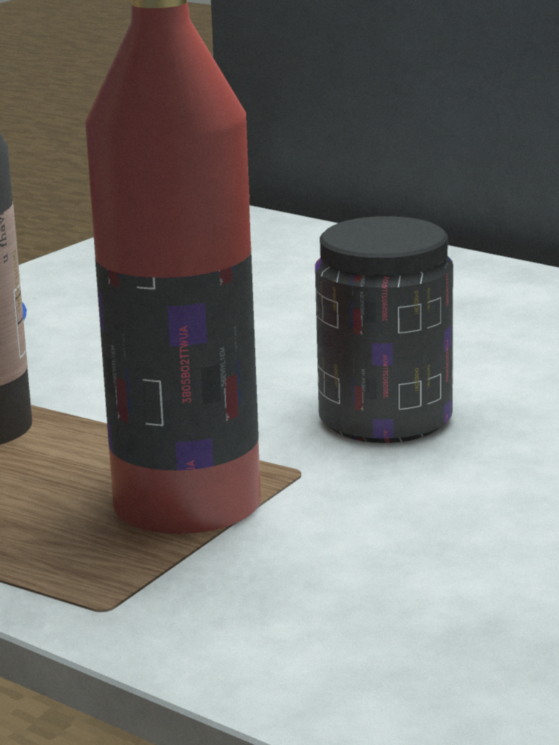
the depth at the bottle at (174,279) (mm)?

996 millimeters

What's nearer the camera in this picture, pixel (161,634) or the jar at (384,329)?

pixel (161,634)

depth of pixel (229,142)
Use mm.

986 millimeters

Roughly how far is the bottle at (174,279) from the jar at (384,329) in the actual scene (mm)?

183 millimeters

Camera-to-pixel (453,449) range (mm)?

1153 millimeters

